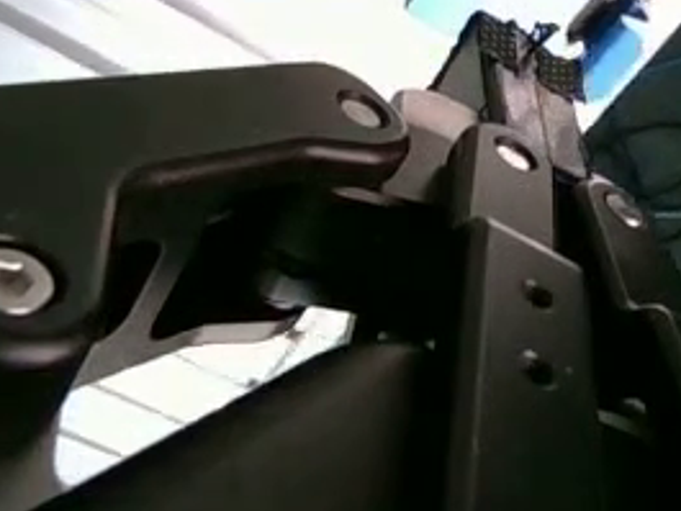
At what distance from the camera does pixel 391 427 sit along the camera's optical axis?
0.273 ft

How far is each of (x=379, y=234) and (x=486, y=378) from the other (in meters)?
0.034

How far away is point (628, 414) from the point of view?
0.099 meters

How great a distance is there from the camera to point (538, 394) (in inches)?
3.20

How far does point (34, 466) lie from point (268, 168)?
37 millimetres

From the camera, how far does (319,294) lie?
0.361 ft

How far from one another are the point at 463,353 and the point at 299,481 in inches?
0.68

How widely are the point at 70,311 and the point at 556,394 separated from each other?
38 mm

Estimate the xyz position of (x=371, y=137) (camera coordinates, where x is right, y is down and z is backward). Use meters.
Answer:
(0.003, -0.013, -0.109)

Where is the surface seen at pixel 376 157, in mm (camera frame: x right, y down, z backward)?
(4, -10, -109)

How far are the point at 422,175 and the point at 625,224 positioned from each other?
0.086 feet

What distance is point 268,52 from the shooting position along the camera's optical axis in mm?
365

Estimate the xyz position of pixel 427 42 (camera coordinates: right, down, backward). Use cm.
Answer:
(3.1, -7.6, -35.5)

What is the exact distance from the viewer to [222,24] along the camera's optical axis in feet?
1.177

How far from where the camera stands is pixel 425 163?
120 mm

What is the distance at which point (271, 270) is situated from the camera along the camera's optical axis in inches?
4.28

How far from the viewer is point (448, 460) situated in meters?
0.073
